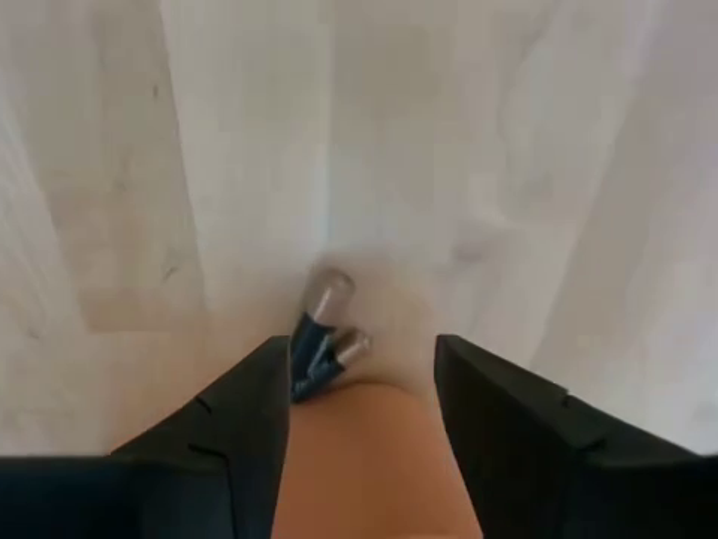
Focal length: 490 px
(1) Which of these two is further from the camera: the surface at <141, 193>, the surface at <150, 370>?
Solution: The surface at <150, 370>.
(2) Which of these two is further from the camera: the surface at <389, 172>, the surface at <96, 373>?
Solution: The surface at <96, 373>.
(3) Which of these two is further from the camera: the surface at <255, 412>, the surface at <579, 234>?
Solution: The surface at <579, 234>.
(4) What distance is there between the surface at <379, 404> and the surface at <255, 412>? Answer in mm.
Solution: 141 mm.
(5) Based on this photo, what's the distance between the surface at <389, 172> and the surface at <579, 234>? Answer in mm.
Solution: 84 mm.
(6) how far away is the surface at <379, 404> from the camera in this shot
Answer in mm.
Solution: 206 mm.
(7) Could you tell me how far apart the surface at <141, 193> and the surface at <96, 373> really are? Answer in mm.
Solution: 104 mm.
